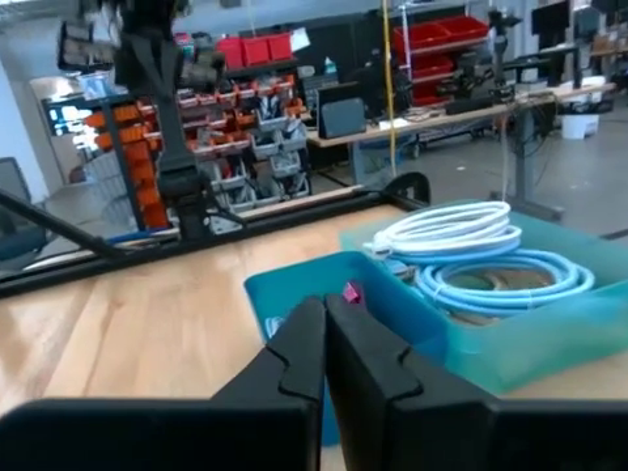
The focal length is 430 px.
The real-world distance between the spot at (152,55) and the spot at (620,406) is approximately 510 mm.
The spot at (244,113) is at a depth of 2304 mm.
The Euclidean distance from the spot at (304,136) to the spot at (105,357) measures 1992 mm.
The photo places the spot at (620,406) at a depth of 38 mm.
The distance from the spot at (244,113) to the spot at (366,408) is 2373 mm.
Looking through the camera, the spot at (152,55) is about 454 mm away.
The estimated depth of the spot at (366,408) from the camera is 70 mm.
